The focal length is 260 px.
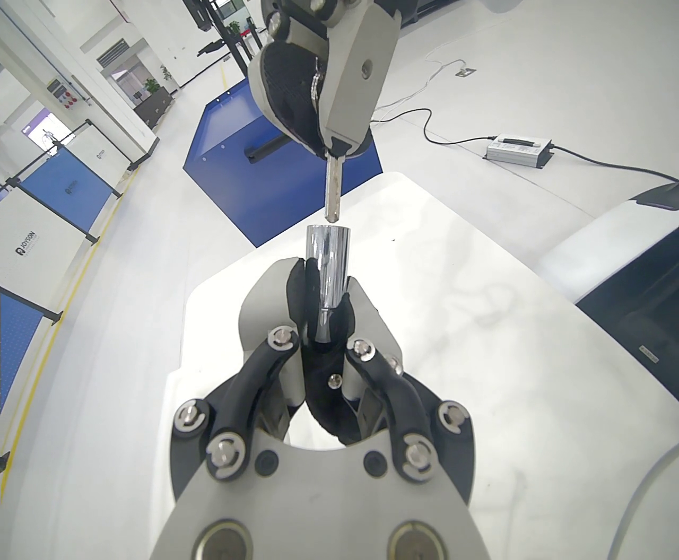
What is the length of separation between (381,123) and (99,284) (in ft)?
10.37

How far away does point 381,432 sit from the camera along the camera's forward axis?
68 mm

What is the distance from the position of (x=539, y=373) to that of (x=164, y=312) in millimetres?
2026

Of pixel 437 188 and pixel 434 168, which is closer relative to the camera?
pixel 437 188

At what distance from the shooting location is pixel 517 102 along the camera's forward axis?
1473mm

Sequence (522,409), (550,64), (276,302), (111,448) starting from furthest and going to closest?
1. (550,64)
2. (111,448)
3. (522,409)
4. (276,302)

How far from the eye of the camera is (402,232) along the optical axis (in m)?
0.46

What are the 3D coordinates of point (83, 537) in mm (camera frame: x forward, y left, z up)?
(1027, 1160, -1211)

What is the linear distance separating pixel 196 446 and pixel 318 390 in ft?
0.17

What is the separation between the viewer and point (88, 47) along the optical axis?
424.3cm

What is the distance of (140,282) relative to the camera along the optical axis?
7.099 feet

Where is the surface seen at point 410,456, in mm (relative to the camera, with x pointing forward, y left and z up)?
(60, -21, -42)

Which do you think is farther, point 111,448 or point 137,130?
point 137,130

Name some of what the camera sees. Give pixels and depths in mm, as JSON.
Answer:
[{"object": "lock", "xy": [325, 265], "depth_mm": 107}]

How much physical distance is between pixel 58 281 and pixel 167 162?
8.427 feet

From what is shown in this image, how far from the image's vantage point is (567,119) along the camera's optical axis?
1.24m

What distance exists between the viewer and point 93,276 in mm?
2784

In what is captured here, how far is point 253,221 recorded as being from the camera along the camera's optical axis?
0.67 metres
